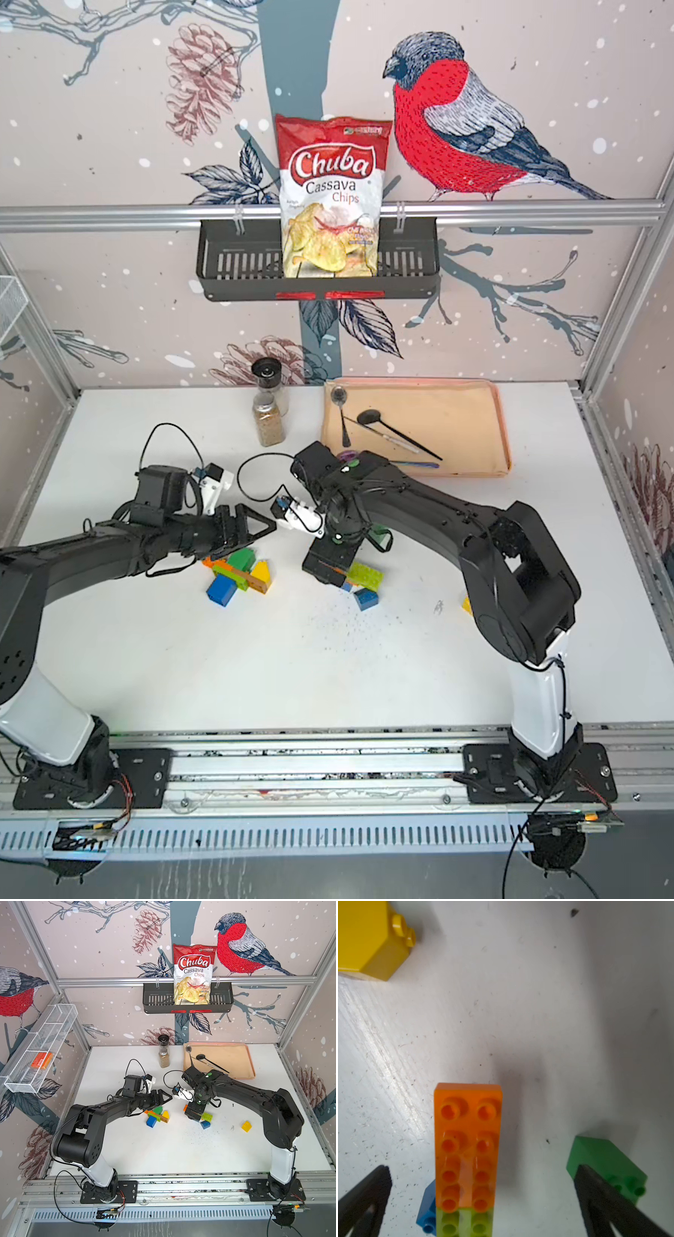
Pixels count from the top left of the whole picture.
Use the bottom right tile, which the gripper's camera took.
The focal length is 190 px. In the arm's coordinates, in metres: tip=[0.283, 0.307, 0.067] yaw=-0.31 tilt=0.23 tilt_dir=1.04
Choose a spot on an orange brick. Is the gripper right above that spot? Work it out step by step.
Orange brick: at (467, 1133)
Going straight down, the gripper lands at: (481, 1174)
Error right in the image ≈ -0.007 m
Error up in the image ≈ 0.021 m
Image right, in the arm's axes = (cos(yaw), sin(yaw)) = (cos(-0.31), sin(-0.31)) = (0.952, -0.305)
Image up, in the arm's axes = (-sin(yaw), cos(yaw)) = (0.305, 0.952)
Move = error right × image right + error up × image up = -0.007 × (0.952, -0.305) + 0.021 × (0.305, 0.952) = (0.000, 0.022) m
Goal = tip + move = (0.283, 0.307) + (0.000, 0.022) = (0.283, 0.329) m
Distance to move = √(0.000² + 0.022²) = 0.022 m
Lined up (within 0.02 m)? 0.022 ≥ 0.02, so no
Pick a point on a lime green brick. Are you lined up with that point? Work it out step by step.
Lime green brick: at (464, 1222)
Going straight down, the gripper lands at: (481, 1174)
Error right in the image ≈ -0.010 m
Error up in the image ≈ -0.032 m
Image right, in the arm's axes = (cos(yaw), sin(yaw)) = (cos(-0.31), sin(-0.31)) = (0.952, -0.305)
Image up, in the arm's axes = (-sin(yaw), cos(yaw)) = (0.305, 0.952)
Move = error right × image right + error up × image up = -0.010 × (0.952, -0.305) + (-0.032) × (0.305, 0.952) = (-0.019, -0.027) m
Goal = tip + move = (0.283, 0.307) + (-0.019, -0.027) = (0.264, 0.280) m
Distance to move = √((-0.019)² + (-0.027)²) = 0.033 m
Lined up (within 0.02 m)? 0.033 ≥ 0.02, so no
